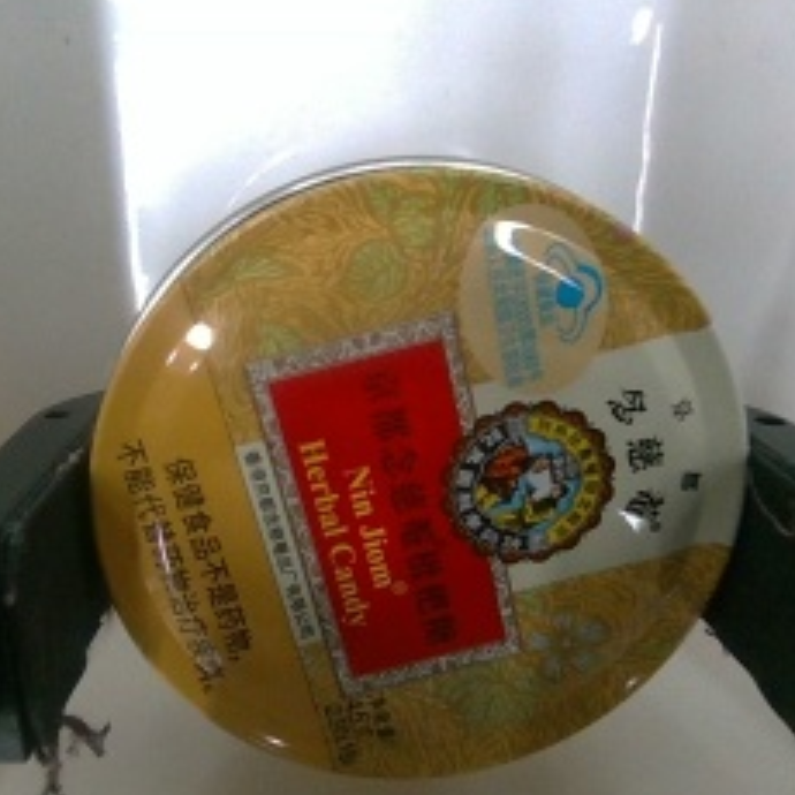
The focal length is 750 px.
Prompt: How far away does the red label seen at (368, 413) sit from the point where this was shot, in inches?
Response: It's about 2.9 in away.

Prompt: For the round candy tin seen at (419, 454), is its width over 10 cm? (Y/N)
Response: N

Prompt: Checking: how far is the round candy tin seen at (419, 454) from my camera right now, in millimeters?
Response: About 76 mm.

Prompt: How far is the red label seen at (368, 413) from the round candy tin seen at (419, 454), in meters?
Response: Approximately 0.007 m.

